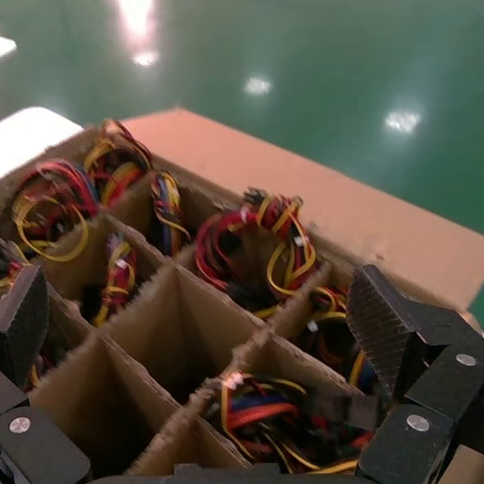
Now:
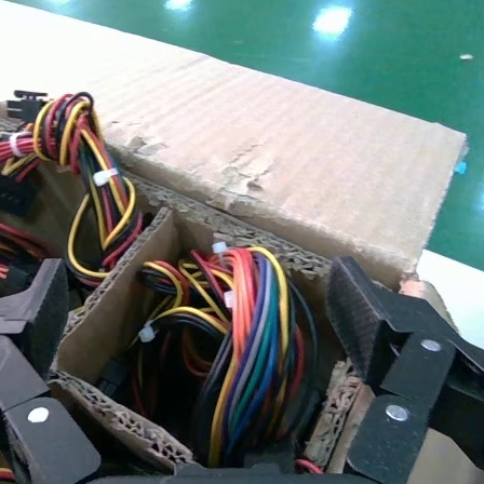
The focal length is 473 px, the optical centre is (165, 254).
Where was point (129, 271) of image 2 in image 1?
[308, 291]
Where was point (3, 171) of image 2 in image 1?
[230, 228]
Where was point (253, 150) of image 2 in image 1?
[378, 237]
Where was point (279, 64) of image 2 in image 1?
[353, 159]
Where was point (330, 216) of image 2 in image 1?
[420, 278]
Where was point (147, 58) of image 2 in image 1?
[303, 171]
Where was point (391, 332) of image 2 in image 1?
on the gripper
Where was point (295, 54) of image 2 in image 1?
[369, 153]
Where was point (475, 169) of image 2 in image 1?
out of view
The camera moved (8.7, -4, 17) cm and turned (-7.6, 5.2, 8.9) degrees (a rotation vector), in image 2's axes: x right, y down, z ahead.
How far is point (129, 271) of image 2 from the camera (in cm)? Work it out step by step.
In image 1: (308, 291)
Lens distortion: small
With the camera's turn undone = (308, 291) rotated by (7.6, -5.2, -8.9) degrees = (262, 209)
Shift in x = 262 - 129 = 133 px
Pixels from centre = 262 - 165 = 97 px
Depth = (focal length * move right - pixels from centre * move ahead) / shift = (473 * 8.7 - 97 * 17) / 133 = (4115.1 - 1649) / 133 = 2466.1 / 133 = 18.5 cm
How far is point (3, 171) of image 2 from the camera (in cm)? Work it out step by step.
In image 1: (230, 228)
Lens distortion: small
With the camera's turn undone = (230, 228) rotated by (7.6, -5.2, -8.9) degrees = (178, 158)
Shift in x = 178 - 3 = 175 px
Pixels from centre = 178 - 165 = 13 px
Depth = (focal length * move right - pixels from centre * move ahead) / shift = (473 * 8.7 - 13 * 17) / 175 = (4115.1 - 221) / 175 = 3894.1 / 175 = 22.3 cm
